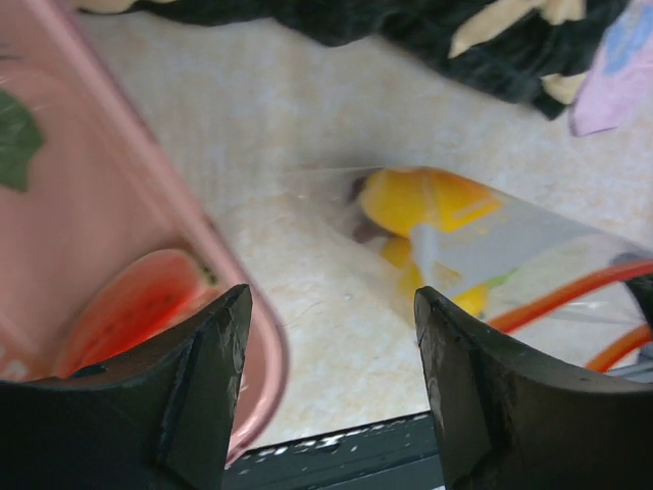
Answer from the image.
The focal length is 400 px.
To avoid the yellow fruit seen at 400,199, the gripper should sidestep left.
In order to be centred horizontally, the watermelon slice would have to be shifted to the right.
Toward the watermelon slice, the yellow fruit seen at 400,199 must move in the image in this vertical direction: down.
